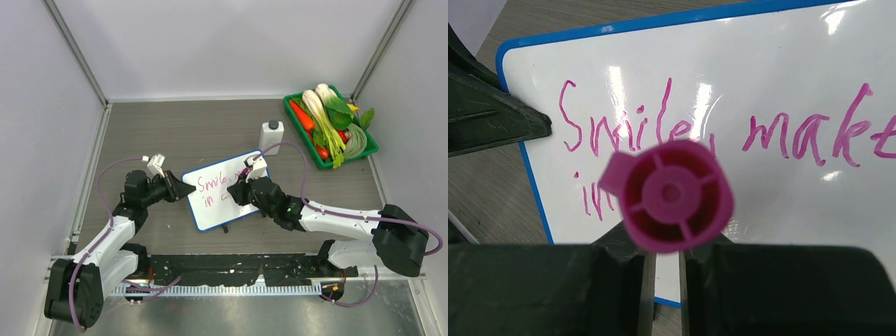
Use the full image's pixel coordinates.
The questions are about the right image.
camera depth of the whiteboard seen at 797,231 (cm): 15.9
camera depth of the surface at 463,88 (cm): 18.2
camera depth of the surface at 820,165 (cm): 14.2
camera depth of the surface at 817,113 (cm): 13.4
